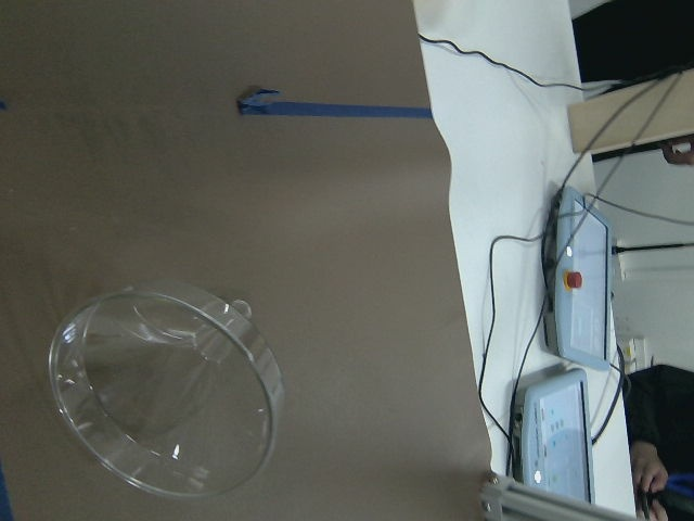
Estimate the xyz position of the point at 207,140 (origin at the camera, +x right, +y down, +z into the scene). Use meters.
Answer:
(-0.090, -0.079, 0.325)

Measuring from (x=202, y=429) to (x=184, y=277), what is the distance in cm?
9.3

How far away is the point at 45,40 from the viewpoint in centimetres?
26.5

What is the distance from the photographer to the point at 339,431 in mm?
383

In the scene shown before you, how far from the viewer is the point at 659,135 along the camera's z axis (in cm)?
87.3

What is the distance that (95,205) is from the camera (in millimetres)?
275

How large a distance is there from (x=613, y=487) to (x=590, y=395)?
8.37 inches

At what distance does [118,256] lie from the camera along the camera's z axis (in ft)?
0.924

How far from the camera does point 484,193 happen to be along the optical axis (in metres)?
0.754

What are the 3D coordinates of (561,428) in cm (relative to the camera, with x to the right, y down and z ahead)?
(35.2, 27.2, 82.7)

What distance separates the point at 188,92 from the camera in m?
0.319

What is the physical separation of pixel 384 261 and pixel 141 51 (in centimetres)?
23.8

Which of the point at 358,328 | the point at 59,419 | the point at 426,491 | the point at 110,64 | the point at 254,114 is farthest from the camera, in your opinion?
the point at 426,491

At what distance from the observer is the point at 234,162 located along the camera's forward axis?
1.107 ft

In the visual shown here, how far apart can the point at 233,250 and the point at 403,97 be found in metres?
0.234

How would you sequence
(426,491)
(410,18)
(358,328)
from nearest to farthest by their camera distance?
1. (358,328)
2. (426,491)
3. (410,18)

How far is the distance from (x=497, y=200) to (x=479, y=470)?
0.420 meters

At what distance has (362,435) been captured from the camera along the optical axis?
398mm

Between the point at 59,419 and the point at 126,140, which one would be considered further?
the point at 126,140

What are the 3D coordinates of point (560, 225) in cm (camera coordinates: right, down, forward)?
(36.5, -6.4, 86.2)

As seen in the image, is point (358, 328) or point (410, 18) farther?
point (410, 18)

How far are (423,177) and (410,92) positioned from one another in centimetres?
8.0
